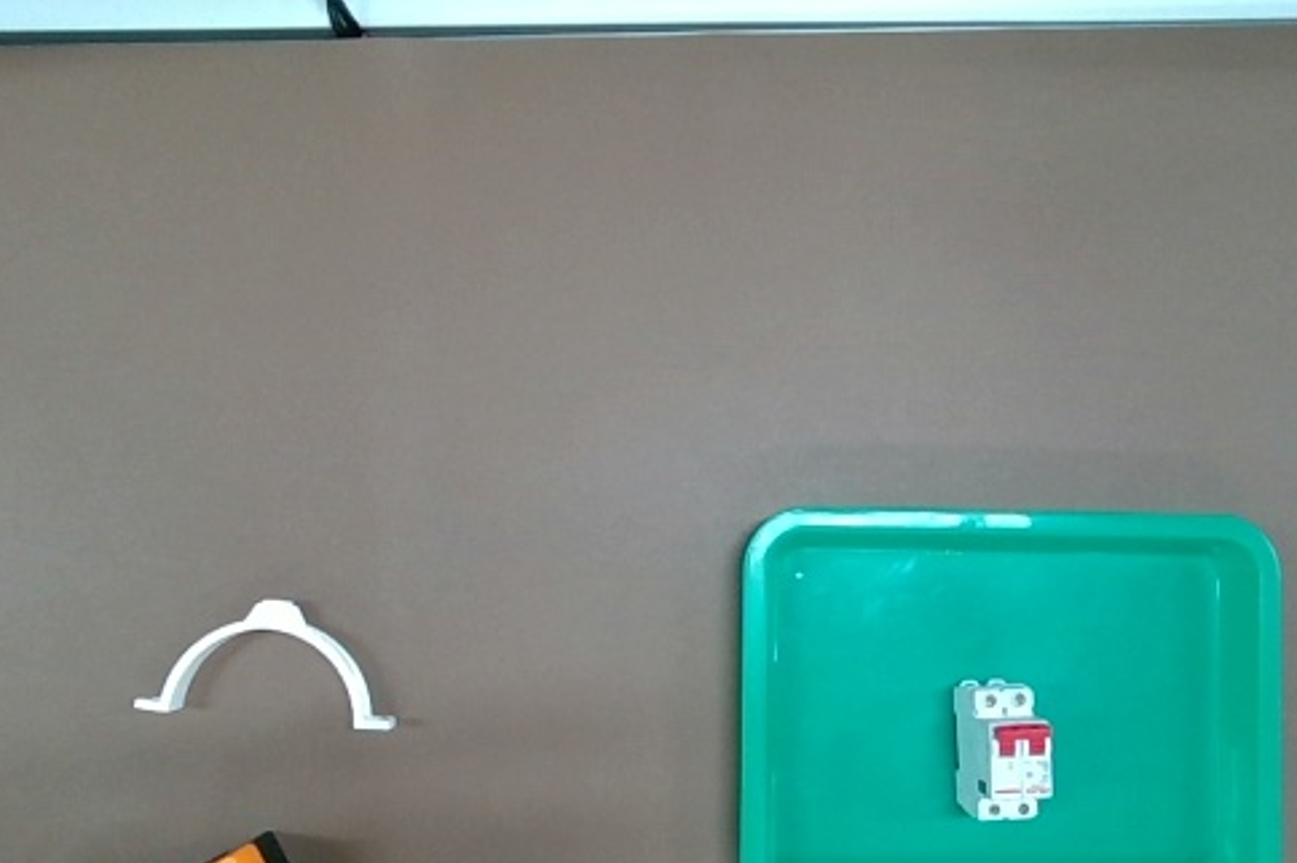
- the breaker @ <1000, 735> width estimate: 57 mm
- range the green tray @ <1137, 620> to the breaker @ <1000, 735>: 143 mm
